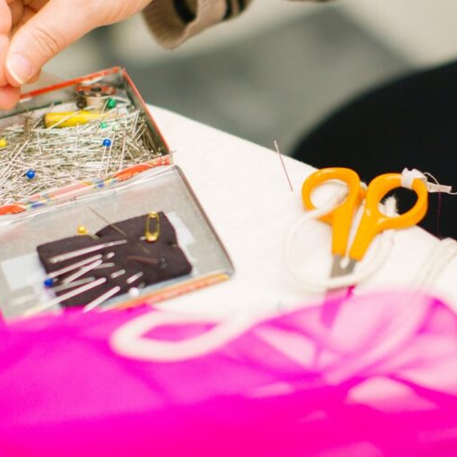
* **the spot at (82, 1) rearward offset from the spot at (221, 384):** 149 mm.
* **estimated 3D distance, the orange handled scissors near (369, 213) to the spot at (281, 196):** 57 mm.
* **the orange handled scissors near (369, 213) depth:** 558 mm.
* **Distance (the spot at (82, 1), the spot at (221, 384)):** 265 mm.
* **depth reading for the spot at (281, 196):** 591 mm.
